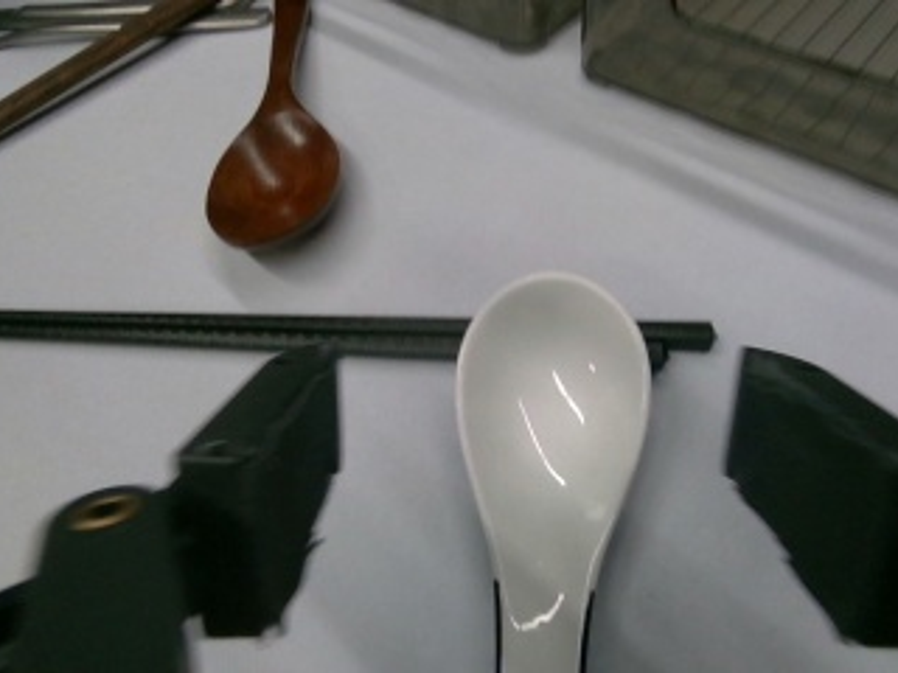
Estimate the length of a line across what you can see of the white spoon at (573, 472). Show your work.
Actual size ≈ 3.5 cm
Edges: (467, 472), (632, 472)
Size in the image = 632 - 467 = 165 px
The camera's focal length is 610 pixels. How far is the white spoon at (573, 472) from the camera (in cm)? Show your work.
Depth = focal length · actual size / size in the image = 610 · 3.5 / 165 = 12.9 cm
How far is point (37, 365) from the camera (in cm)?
17.0
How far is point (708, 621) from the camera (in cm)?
11.6
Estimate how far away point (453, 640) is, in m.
0.120
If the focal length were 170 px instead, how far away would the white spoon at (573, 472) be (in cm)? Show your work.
Depth = focal length · actual size / size in the image = 170 · 3.5 / 165 = 3.6 cm
